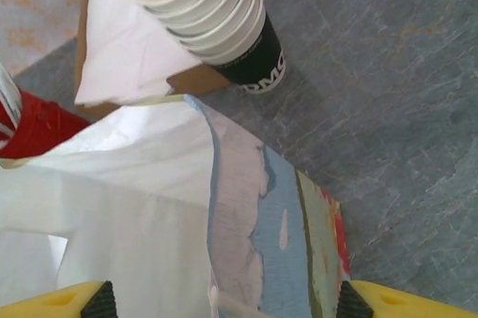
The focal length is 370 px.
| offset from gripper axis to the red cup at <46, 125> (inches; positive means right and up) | (-8.9, -3.6) |
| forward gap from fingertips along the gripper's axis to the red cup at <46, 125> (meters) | 0.366 |
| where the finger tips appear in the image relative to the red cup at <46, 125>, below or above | below |
